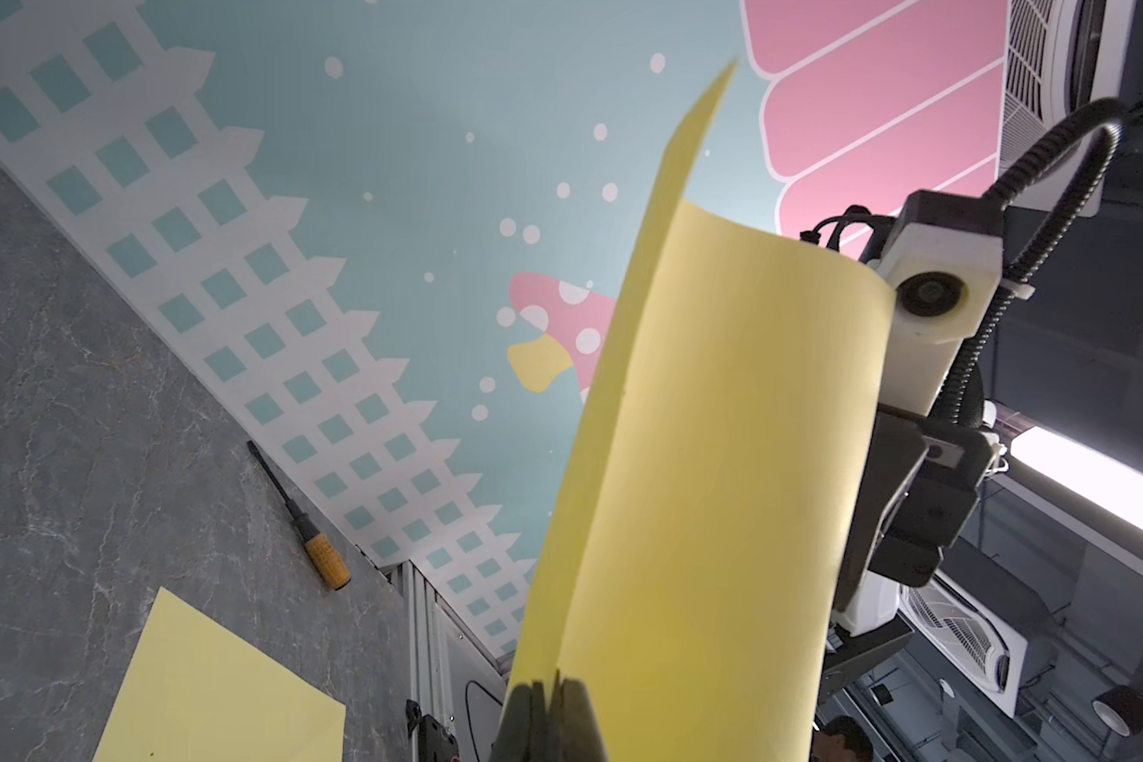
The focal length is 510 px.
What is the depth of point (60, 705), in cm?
24.7
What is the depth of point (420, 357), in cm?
59.6
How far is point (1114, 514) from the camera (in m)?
0.664
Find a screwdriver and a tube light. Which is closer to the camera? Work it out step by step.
Screwdriver: pixel (327, 559), depth ≈ 50.2 cm
Tube light: pixel (1090, 480), depth ≈ 69.2 cm
Depths: 50.2 < 69.2
Closer to the camera: screwdriver
